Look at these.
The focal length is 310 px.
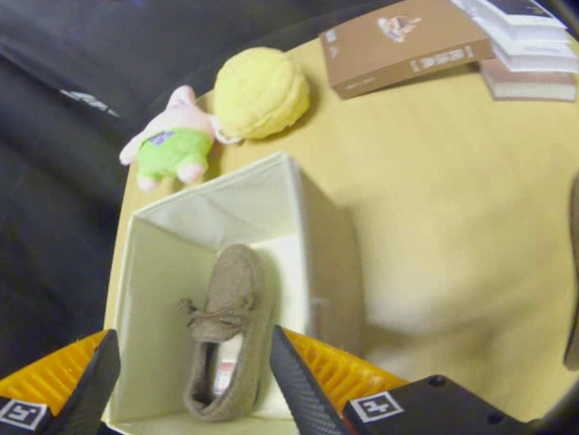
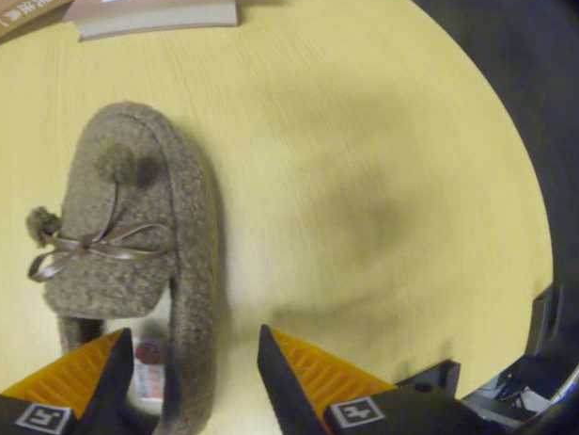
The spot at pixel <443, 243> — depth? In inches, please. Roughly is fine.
9in

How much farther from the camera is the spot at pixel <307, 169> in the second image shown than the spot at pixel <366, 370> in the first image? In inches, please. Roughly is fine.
5in

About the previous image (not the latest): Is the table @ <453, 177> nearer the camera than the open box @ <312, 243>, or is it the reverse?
the open box

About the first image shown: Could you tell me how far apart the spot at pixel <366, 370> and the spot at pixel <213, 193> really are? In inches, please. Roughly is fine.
8in

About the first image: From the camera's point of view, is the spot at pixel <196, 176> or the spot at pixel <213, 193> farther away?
the spot at pixel <196, 176>

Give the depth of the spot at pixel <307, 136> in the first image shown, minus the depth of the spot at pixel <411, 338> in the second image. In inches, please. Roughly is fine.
9in

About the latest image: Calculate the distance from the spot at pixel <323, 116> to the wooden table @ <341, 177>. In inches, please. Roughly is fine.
2in

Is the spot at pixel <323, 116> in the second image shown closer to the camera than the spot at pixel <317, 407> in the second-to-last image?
no

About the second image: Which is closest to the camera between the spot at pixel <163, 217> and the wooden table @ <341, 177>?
the spot at pixel <163, 217>

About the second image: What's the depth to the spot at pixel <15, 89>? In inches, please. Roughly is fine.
8in

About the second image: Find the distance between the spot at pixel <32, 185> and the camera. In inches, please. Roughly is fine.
7in

